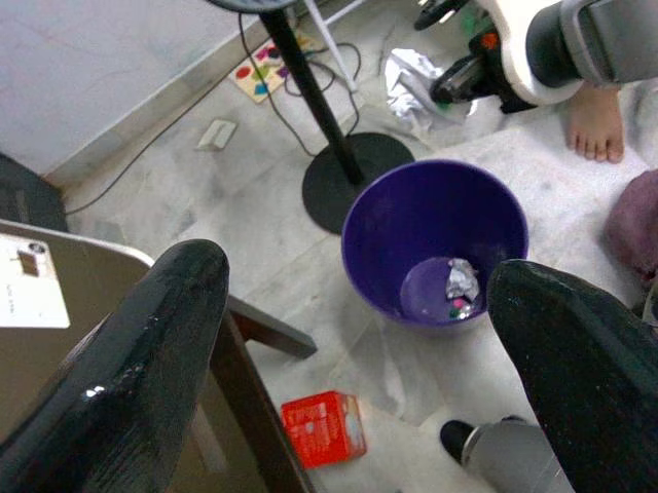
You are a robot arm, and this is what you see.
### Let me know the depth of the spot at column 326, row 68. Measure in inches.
Around 46.8 inches.

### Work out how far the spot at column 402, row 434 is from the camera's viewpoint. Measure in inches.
Around 30.5 inches.

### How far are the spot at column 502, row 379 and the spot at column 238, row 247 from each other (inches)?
Around 26.1 inches.

